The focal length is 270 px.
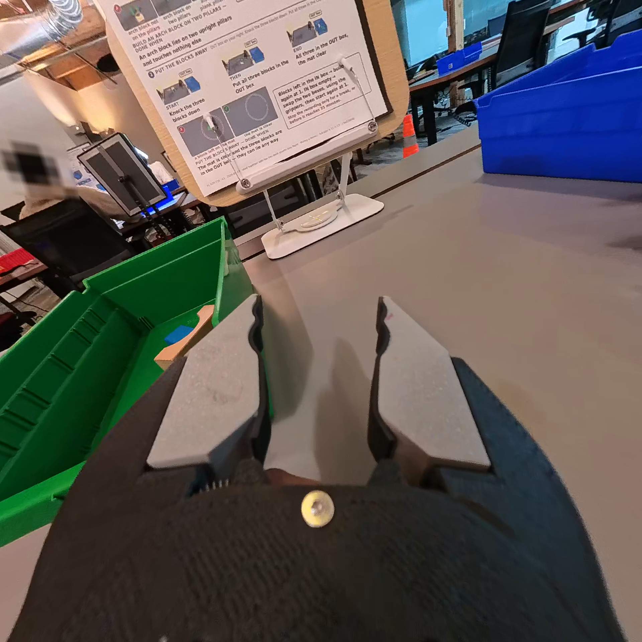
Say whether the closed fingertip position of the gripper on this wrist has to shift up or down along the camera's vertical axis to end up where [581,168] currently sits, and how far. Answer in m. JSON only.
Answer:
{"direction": "up", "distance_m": 0.166}

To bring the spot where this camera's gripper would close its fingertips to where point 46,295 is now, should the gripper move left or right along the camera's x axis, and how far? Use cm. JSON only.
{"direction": "left", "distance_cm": 419.4}

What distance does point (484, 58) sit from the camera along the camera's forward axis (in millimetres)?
2190

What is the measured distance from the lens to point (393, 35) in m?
0.357

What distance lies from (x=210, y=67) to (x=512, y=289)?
0.427 metres

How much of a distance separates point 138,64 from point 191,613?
1.599ft

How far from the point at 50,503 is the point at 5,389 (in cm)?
13.2

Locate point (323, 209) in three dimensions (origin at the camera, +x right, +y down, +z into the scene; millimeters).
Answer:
(6, -237, 574)

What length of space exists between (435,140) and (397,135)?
283.2 centimetres

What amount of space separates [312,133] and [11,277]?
262.0 centimetres

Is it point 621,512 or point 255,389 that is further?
point 621,512

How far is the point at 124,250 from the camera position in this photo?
1.782 meters

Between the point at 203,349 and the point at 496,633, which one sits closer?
the point at 496,633

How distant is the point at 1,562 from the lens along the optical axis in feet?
0.661

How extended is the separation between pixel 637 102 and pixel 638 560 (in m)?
0.369

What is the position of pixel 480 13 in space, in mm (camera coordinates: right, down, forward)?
(2733, -5246, 4601)

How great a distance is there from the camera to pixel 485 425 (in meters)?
0.069

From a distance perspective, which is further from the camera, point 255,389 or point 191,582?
point 255,389

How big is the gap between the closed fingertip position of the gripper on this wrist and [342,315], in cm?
13.5

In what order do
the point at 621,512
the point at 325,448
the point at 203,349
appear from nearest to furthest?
the point at 203,349 → the point at 621,512 → the point at 325,448

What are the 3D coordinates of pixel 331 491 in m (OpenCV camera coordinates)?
(0.002, 0.033, 0.052)

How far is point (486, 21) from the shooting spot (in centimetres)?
463.5

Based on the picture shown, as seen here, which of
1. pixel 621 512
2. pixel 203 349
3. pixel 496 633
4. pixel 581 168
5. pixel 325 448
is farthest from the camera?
pixel 581 168

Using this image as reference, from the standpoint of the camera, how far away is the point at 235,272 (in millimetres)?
266

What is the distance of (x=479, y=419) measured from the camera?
2.79 inches

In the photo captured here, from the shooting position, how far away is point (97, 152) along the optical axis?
128.5cm

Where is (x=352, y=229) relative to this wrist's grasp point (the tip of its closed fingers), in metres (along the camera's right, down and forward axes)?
(0.054, -0.140, 0.301)
